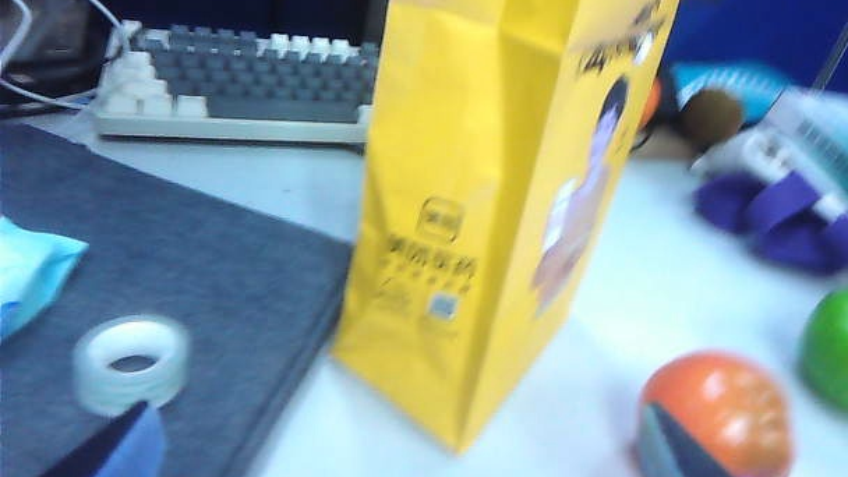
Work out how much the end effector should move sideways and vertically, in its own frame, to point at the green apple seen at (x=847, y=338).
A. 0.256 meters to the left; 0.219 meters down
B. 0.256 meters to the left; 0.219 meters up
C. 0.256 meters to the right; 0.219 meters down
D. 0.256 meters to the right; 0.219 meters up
C
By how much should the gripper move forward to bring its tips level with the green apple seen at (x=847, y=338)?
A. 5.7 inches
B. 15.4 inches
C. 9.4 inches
C
